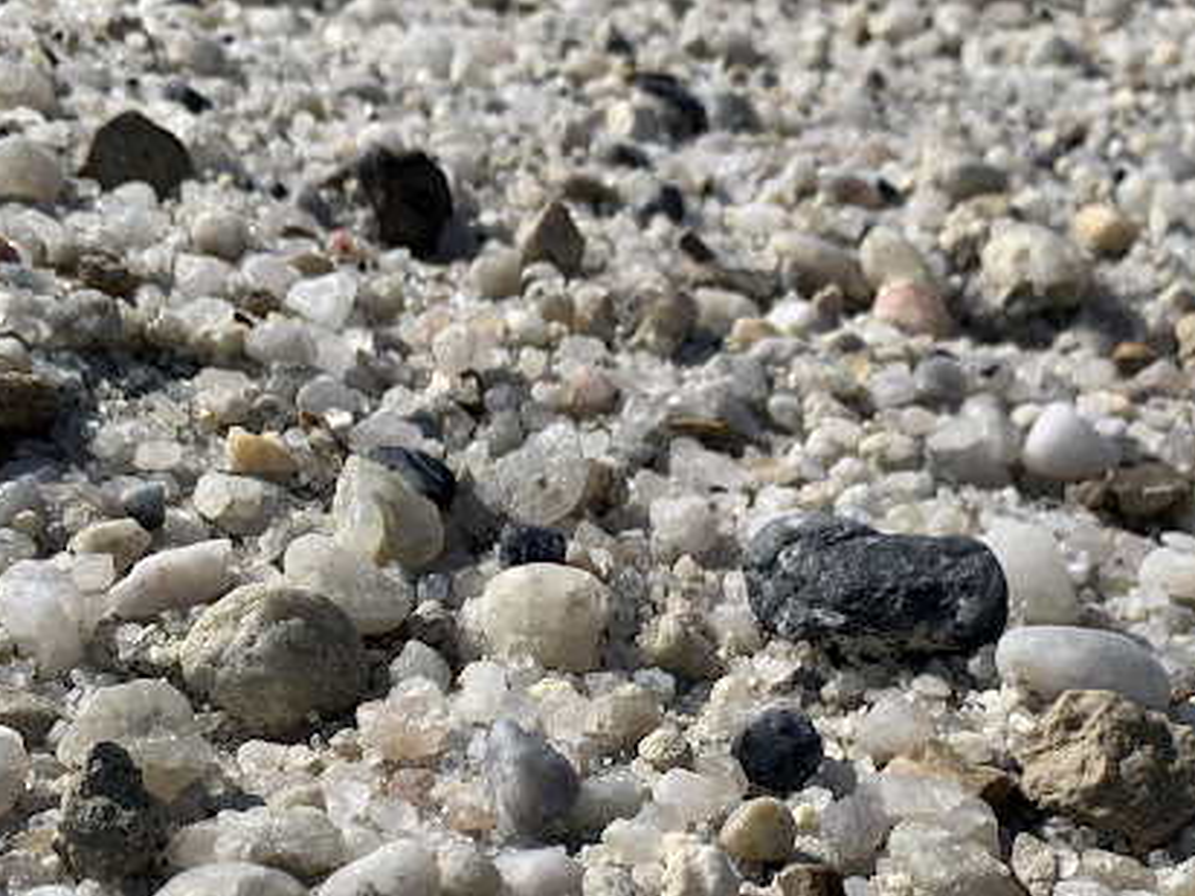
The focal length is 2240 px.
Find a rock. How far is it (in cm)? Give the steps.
Location: (874, 587)
Opposite edges: (743, 569), (1005, 607)
Span in pixels = sqrt((1005 - 743)**2 + (607 - 569)**2) = 265 px
Real span ~ 3.0 cm
Depth = focal length * real span / span in pixels = 2240 * 3.0 / 265 = 25.4 cm
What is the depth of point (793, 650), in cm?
25.7
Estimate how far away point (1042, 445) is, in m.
0.302
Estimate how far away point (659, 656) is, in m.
0.253
